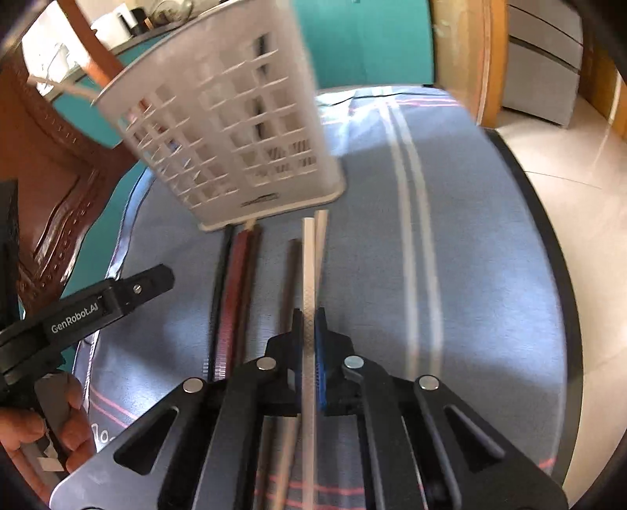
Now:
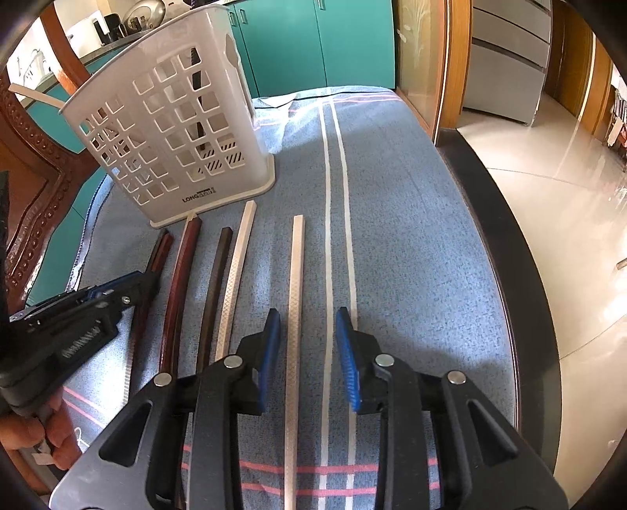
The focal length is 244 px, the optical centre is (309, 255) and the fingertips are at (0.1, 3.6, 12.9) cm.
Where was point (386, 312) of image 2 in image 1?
[468, 339]
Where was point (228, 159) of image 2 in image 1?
[299, 163]
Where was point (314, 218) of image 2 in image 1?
[391, 234]
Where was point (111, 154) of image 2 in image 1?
[158, 151]
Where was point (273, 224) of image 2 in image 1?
[345, 237]
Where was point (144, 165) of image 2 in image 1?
[199, 165]
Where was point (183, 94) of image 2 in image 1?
[249, 88]
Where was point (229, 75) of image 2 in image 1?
[301, 69]
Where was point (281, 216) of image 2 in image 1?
[354, 229]
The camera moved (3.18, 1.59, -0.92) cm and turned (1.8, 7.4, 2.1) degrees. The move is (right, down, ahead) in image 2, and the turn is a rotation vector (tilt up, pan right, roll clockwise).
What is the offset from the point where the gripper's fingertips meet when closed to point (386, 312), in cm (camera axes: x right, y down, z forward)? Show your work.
Same point in image 1: (468, 339)
Lens distortion: too large to triangulate
Depth by eye ≈ 12.5 cm
Right of the camera ≈ 4.2 cm
Down from the camera ≈ 3.1 cm
From the fingertips = (right, down, depth) - fingertips = (4.2, 3.1, 12.5) - (0.1, 3.6, 12.9) = (4.1, -0.5, -0.4) cm
Is that point where the fingertips would close? maybe
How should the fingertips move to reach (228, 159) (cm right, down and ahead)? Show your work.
Same point in image 1: (299, 163)
Lens distortion: too large to triangulate
Depth by eye ≈ 17.3 cm
Right of the camera ≈ -6.3 cm
Down from the camera ≈ -7.4 cm
From the fingertips = (right, down, depth) - fingertips = (-6.3, -7.4, 17.3) - (0.1, 3.6, 12.9) = (-6.4, -11.0, 4.4) cm
Is that point where the fingertips would close? no
